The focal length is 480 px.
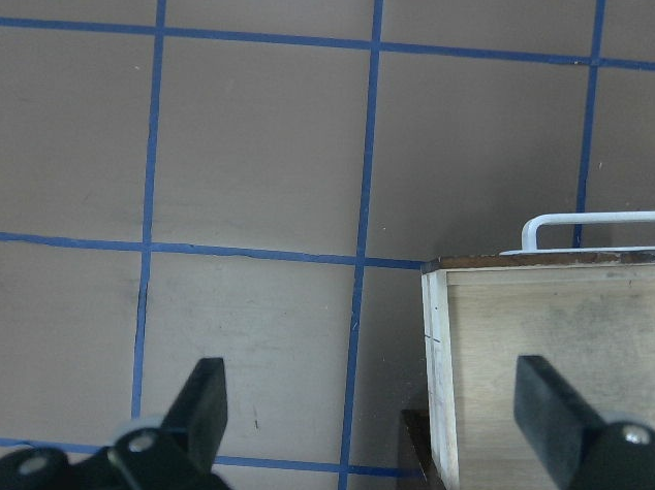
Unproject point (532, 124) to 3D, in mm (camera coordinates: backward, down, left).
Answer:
(-530, -134, -227)

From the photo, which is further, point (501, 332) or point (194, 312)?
point (194, 312)

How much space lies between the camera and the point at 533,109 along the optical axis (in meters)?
0.530

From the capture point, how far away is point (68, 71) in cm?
53.5

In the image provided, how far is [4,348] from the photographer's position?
0.544 meters

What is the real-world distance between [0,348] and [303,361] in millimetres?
339

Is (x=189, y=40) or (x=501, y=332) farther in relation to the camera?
(x=189, y=40)

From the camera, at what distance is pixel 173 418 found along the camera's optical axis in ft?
0.364

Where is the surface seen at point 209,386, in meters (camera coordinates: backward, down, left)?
(-0.127, 0.037, 0.031)

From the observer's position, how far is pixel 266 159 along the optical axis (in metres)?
0.536

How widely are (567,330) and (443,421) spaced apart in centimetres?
14.4

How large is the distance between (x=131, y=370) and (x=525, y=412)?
501 millimetres

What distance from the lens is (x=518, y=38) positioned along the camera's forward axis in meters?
0.528

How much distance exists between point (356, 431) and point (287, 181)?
29.1 cm

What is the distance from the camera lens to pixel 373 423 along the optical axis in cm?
54.0

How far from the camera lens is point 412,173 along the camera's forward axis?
53.4 centimetres

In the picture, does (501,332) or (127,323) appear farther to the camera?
(127,323)

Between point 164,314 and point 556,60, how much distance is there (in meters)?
0.517

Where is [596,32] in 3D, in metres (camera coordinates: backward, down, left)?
(-0.526, -0.235, -0.297)

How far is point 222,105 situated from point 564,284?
0.393 metres

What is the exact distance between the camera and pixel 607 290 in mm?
429
